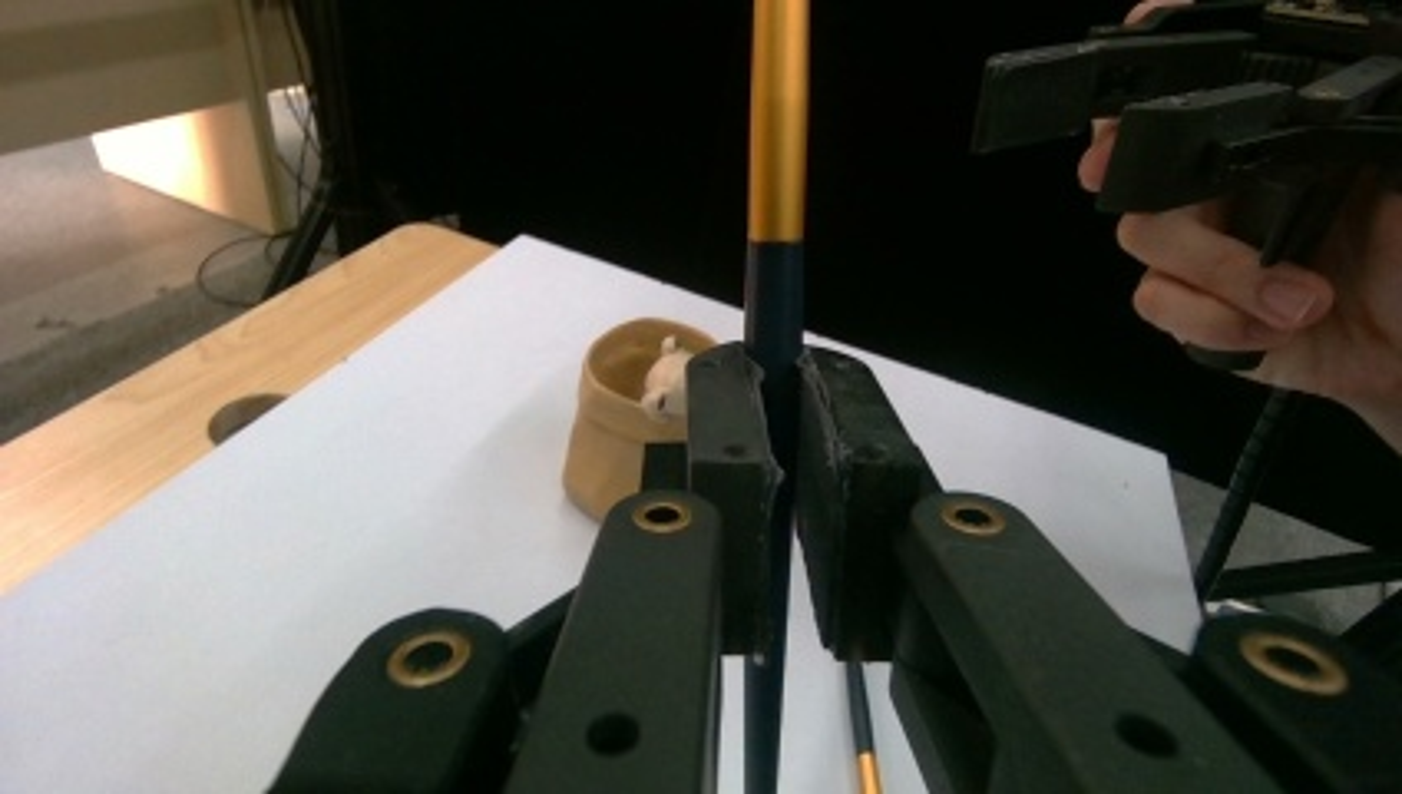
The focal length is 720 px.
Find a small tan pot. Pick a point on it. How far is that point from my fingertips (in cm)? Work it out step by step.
Where the fingertips would meet: pixel (764, 410), depth ≈ 11.2 cm
Small tan pot: pixel (610, 431), depth ≈ 32.6 cm
Forward = object depth - fingertip depth = 32.6 - 11.2 = 21.4 cm
Right of the fingertips ≈ -5.1 cm
Down from the fingertips ≈ 1.4 cm
Straight-line distance = √(forward² + right² + down²) = √(21.4² + (-5.1)² + 1.4²) = 22.0 cm
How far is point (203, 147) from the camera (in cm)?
171.5
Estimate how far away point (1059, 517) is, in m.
0.42
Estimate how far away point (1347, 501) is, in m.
1.16
